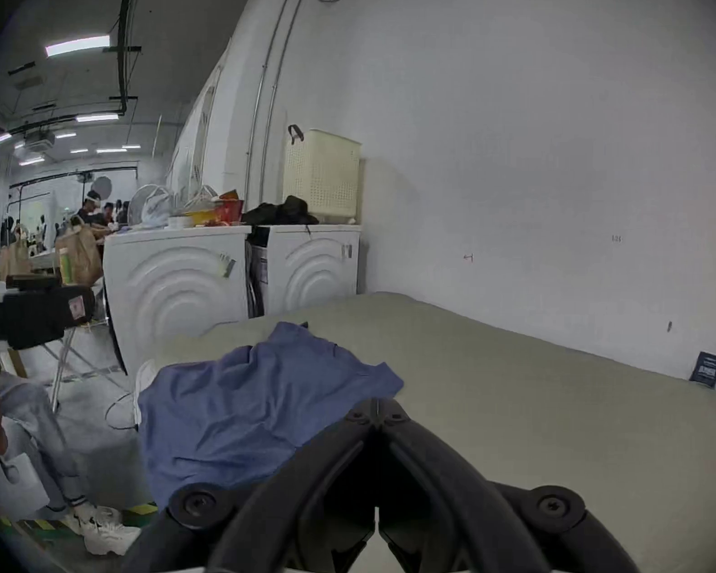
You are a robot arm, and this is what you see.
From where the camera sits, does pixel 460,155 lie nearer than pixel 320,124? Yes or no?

yes

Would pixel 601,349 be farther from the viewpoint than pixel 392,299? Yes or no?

no

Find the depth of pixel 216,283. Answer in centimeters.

about 88.4 cm

